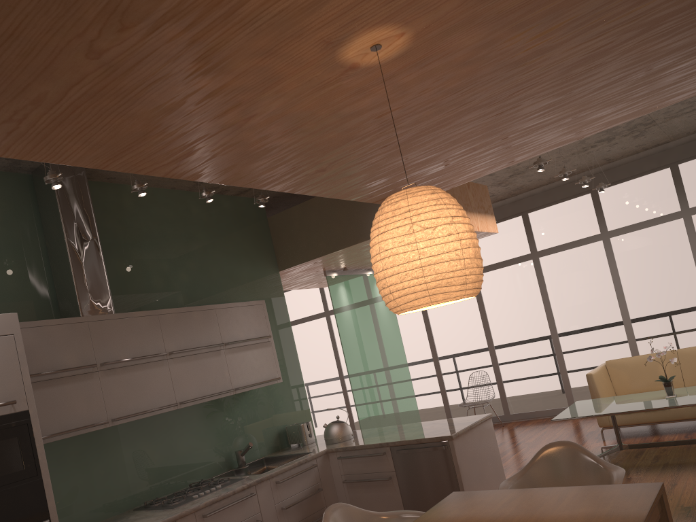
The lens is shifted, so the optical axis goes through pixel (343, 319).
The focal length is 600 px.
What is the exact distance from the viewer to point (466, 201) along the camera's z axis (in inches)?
254

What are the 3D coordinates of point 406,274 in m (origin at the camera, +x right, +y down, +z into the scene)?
(0.22, -0.16, 2.11)

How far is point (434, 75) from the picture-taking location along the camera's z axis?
2709 mm

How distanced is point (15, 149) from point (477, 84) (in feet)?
6.92

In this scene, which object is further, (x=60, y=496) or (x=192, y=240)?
(x=192, y=240)

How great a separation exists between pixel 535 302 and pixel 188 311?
6052mm

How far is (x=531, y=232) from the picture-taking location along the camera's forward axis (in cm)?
902

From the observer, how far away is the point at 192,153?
298 cm

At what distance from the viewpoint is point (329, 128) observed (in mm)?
3060

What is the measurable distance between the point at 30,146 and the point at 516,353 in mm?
8009

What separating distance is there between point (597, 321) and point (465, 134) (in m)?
5.84

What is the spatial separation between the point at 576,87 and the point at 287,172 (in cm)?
169

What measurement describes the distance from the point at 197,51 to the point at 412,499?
11.8 feet

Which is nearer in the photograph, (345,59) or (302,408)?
(345,59)

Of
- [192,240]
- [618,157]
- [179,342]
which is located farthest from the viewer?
[618,157]

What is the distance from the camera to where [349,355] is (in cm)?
689

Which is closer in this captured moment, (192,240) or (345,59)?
(345,59)

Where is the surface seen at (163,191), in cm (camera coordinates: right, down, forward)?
(-156, -111, 520)

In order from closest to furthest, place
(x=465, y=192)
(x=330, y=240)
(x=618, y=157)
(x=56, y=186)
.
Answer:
(x=56, y=186)
(x=330, y=240)
(x=465, y=192)
(x=618, y=157)

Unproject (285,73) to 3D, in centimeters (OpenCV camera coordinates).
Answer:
(-23, -97, 237)

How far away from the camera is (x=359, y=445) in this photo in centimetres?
489

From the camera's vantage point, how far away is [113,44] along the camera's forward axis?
75.7 inches

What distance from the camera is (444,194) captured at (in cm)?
219
